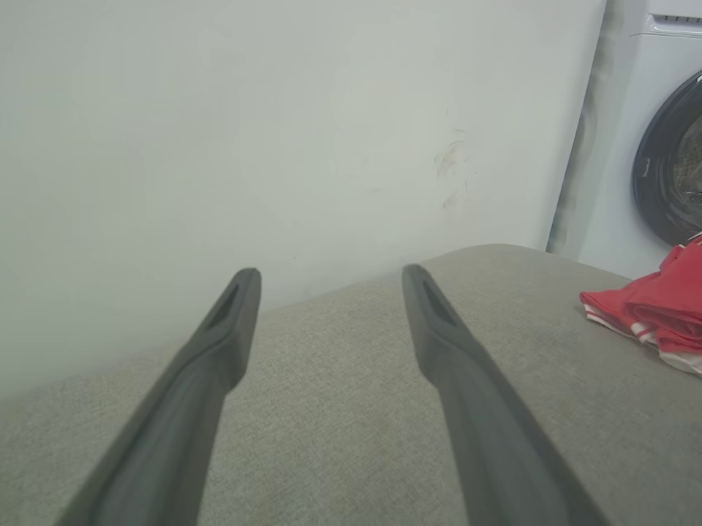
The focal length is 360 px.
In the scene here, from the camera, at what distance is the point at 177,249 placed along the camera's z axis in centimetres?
46.5

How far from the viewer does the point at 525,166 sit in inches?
34.99

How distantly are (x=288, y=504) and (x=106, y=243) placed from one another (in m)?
0.373

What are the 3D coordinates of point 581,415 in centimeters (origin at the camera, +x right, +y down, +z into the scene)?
(15.9, 10.6, 24.7)

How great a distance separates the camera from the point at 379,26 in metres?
0.532

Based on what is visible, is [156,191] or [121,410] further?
[156,191]

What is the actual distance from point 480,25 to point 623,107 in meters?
0.465

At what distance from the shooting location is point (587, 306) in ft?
1.237

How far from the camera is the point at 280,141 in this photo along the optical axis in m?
0.501

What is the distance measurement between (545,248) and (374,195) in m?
0.706

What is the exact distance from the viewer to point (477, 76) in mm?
691

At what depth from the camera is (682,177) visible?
0.882m

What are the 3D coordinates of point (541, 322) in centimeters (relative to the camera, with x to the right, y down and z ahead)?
(18.8, 5.9, 35.6)

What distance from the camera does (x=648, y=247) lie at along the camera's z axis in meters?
0.990

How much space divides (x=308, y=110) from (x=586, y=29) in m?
0.805

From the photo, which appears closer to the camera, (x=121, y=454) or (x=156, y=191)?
(x=121, y=454)

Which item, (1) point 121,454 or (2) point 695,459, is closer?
(1) point 121,454
